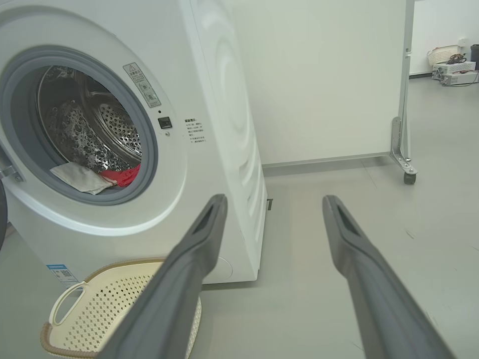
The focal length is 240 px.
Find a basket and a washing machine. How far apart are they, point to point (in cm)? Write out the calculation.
Basket: pixel (439, 55), depth ≈ 239.4 cm
Washing machine: pixel (47, 90), depth ≈ 51.8 cm
Difference in the image plane ≈ 253.7 cm
Depth difference = 239.4 - 51.8 = 187.6 cm
Straight-line distance = √(difference in the image plane² + depth difference²) = √(253.7² + 187.6²) = 315.5 cm
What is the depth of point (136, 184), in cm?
51.5
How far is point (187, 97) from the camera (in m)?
0.41
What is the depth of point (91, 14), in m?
0.35
